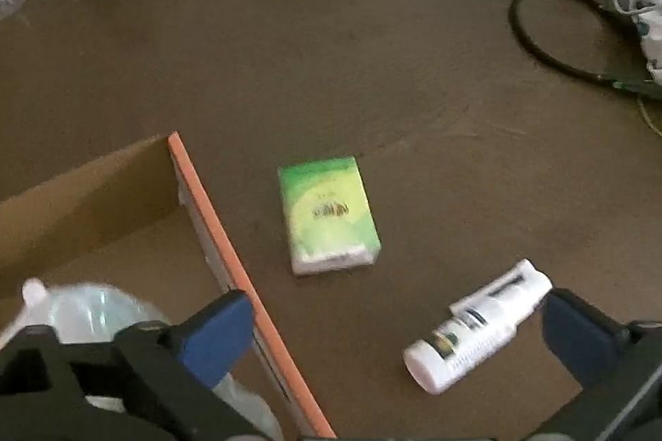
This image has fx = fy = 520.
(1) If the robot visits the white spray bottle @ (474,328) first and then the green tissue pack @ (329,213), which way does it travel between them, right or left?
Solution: left
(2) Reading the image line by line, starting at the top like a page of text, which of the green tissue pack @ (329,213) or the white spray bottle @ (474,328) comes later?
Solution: the white spray bottle
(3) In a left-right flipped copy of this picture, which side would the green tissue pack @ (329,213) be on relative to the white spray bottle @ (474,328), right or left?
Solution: right
